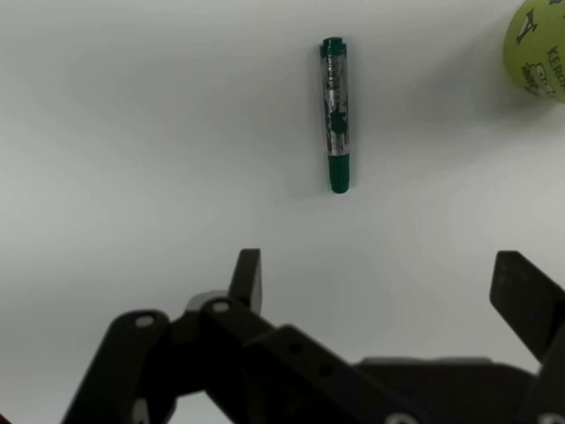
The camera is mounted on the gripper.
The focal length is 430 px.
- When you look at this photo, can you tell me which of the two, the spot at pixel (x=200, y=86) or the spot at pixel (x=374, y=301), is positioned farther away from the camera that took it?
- the spot at pixel (x=374, y=301)
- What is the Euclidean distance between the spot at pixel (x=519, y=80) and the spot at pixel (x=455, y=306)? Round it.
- approximately 21 centimeters
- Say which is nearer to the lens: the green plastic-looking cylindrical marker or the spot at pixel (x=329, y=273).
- the green plastic-looking cylindrical marker
